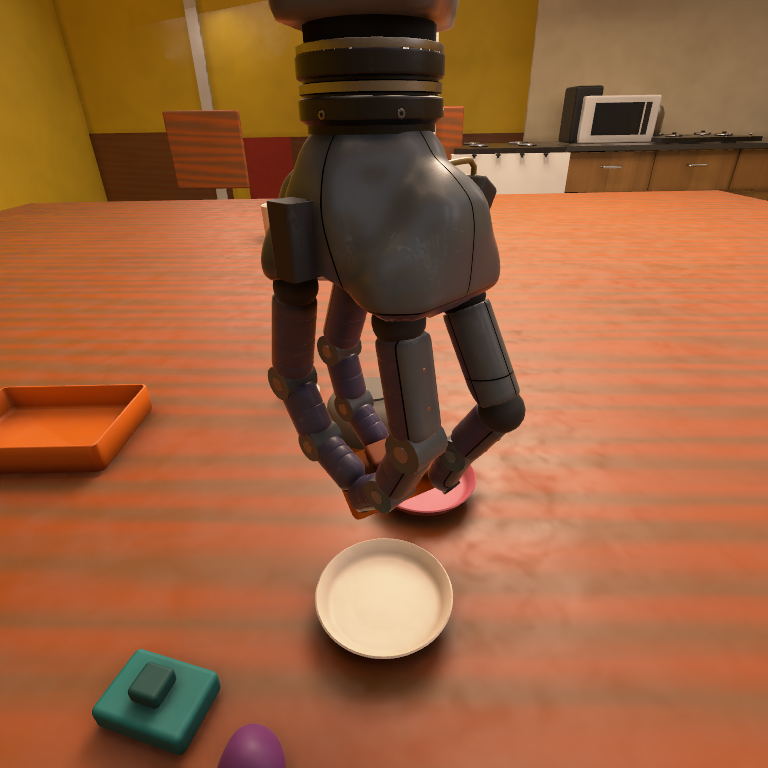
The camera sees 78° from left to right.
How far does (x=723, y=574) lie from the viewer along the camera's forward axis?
378 millimetres

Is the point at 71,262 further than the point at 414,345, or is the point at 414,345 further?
the point at 71,262

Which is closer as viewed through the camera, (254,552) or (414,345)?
(414,345)

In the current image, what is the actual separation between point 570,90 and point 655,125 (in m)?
0.64

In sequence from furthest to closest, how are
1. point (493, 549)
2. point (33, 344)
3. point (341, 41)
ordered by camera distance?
1. point (33, 344)
2. point (493, 549)
3. point (341, 41)

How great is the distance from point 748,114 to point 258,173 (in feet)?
12.57

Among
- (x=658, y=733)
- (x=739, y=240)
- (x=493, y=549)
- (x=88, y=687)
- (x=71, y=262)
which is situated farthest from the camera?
(x=739, y=240)

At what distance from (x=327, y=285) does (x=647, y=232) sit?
1.04 metres

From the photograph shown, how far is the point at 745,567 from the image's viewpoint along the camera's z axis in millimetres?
383

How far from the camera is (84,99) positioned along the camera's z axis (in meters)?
3.80

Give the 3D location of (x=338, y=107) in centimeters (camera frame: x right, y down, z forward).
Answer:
(-1.7, -10.1, 17.5)

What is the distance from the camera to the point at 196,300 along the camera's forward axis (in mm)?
972

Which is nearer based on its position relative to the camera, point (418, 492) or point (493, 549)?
point (418, 492)

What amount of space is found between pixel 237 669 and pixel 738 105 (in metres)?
4.77

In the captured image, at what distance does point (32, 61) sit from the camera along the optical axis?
3286 millimetres

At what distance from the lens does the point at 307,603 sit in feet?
1.18

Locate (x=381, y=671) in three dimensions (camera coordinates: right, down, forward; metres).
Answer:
(-0.002, 0.190, 0.316)

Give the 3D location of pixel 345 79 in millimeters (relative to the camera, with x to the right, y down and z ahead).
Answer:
(-14, -110, 172)

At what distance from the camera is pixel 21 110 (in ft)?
10.41

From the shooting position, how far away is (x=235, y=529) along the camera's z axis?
0.43m

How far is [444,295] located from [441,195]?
0.120ft

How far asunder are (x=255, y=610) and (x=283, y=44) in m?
4.35

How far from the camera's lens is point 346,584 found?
1.201 feet
